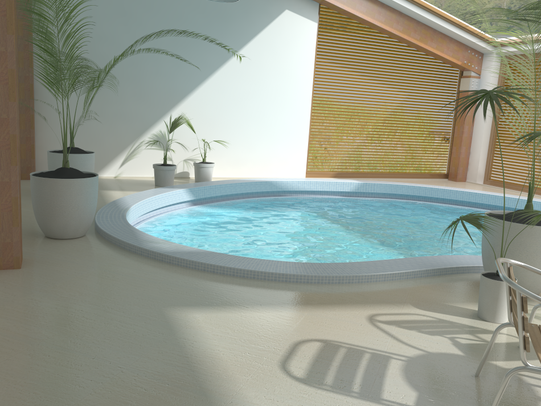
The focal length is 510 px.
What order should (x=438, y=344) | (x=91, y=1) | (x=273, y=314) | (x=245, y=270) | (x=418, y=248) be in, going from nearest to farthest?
(x=438, y=344) → (x=273, y=314) → (x=245, y=270) → (x=418, y=248) → (x=91, y=1)

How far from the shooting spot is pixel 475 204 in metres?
10.3

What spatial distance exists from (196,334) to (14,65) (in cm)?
251

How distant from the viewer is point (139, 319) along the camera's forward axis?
3361mm

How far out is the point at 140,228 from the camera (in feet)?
22.5

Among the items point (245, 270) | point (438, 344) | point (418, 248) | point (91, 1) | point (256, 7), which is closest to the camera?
point (438, 344)

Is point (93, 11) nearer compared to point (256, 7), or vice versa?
point (93, 11)

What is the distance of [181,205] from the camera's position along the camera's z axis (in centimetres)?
839

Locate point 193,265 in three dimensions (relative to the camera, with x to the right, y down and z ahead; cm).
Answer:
(-68, 56, 446)

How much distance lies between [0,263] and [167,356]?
206cm

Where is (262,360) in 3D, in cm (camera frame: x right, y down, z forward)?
(-5, 91, 292)

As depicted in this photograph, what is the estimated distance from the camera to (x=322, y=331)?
11.0 ft

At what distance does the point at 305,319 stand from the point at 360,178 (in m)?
8.44

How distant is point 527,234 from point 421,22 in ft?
27.1

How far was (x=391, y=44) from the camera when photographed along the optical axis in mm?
11843

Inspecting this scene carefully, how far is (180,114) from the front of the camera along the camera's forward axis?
32.0ft

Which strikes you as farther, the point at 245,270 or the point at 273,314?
the point at 245,270

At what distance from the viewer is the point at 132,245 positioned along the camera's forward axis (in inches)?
190

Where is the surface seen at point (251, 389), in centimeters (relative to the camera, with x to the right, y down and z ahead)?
(-10, 96, 261)

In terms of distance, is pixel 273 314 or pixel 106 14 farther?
pixel 106 14

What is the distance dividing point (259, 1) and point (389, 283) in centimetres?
733

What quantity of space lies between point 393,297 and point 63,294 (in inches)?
101

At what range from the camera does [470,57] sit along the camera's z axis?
11.9 m
